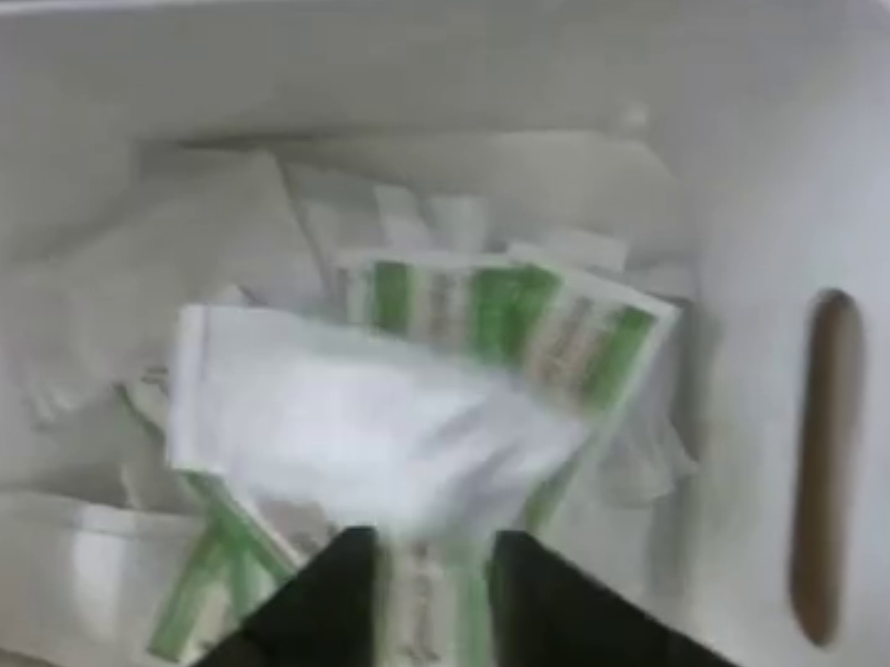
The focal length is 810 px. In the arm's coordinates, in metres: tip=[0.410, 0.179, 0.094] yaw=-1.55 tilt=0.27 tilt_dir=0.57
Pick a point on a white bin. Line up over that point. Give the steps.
White bin: pixel (886, 135)
Going straight down, the gripper lands at: (458, 521)
Offset right in the image: about 0.056 m
Offset up in the image: about 0.059 m
Image right, in the arm's axes = (cos(yaw), sin(yaw)) = (cos(-1.55), sin(-1.55)) = (0.021, -1.000)
Image up, in the arm's axes = (-sin(yaw), cos(yaw)) = (1.000, 0.021)
Move = offset right * image right + offset up * image up = 0.056 * (0.021, -1.000) + 0.059 * (1.000, 0.021) = (0.060, -0.055) m
New position = tip + move = (0.410, 0.179) + (0.060, -0.055) = (0.470, 0.124) m
Distance to move = sqrt(0.060^2 + (-0.055)^2) = 0.081 m
Lined up already (within 0.02 m)? 0.081 >= 0.02, so no
